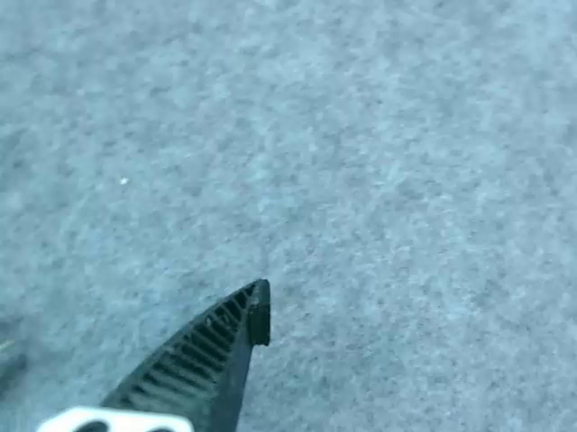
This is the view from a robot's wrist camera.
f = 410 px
So is pixel column 402, row 113 further from the camera than 320 mm, would you say? Answer in JSON. Answer: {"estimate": false}
So is pixel column 524, row 285 further from the camera than 200 mm, would you say? Answer in JSON. Answer: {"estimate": false}
So is pixel column 510, row 232 further from the camera than 200 mm, would you say? Answer in JSON. Answer: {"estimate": false}
So is pixel column 41, row 90 further from the camera than 90 mm, would you say? Answer in JSON. Answer: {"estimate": true}
So is pixel column 543, row 259 further from the camera than 200 mm, would you say? Answer in JSON. Answer: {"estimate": false}
So is pixel column 361, row 319 further from the camera than 100 mm, would you say? Answer in JSON. Answer: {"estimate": true}
What is the distance between the camera and pixel column 439, row 139, in mm? Answer in JSON. Answer: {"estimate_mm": 156}
